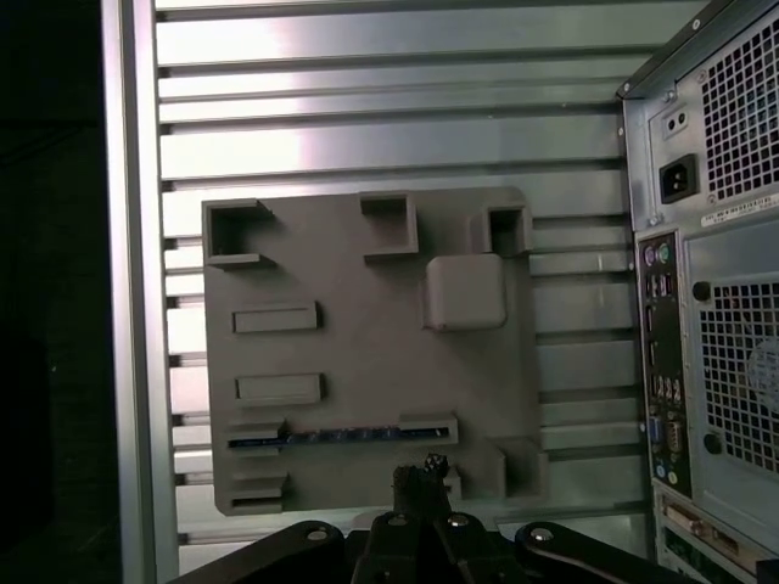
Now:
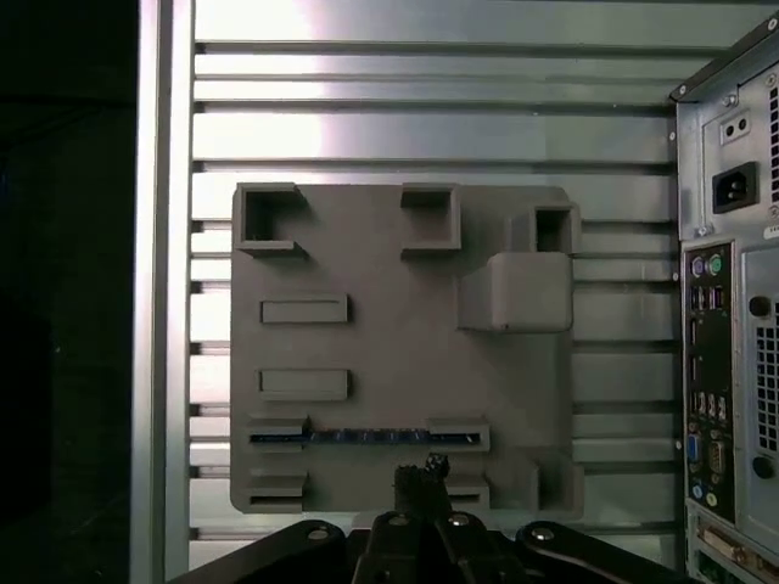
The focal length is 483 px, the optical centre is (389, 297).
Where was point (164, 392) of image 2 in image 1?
[147, 404]
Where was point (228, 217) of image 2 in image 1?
[198, 233]
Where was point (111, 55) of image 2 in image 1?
[90, 74]
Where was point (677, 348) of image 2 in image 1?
[636, 335]
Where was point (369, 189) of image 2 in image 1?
[332, 199]
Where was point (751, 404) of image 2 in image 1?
[699, 384]
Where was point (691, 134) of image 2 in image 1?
[639, 129]
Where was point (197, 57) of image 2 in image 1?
[161, 81]
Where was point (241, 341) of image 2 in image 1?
[216, 351]
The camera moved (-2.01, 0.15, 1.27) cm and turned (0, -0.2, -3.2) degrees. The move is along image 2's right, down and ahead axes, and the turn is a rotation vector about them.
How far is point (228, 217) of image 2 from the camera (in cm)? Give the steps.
Same point in image 1: (198, 233)
Lens distortion: small
Without the rotation = (198, 233) rotated by (0, 0.2, 3.2) degrees = (204, 223)
Disparity in x = 204 - 228 = -24 px
Pixels from centre = 204 - 389 = -185 px
Depth = (focal length * move right - pixels from centre * move ahead) / disparity = (483 * (-2.01) - (-185) * 1.27) / (-24) = (-970.83 - (-234.95)) / (-24) = -735.88 / (-24) = 30.7 cm
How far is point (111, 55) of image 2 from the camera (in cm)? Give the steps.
Same point in image 1: (90, 74)
Lens distortion: small
Without the rotation = (90, 74) rotated by (0, 0.2, 3.2) degrees = (105, 58)
Disparity in x = 105 - 111 = -6 px, too small to triangulate
Estimated depth ~ 110.5 cm
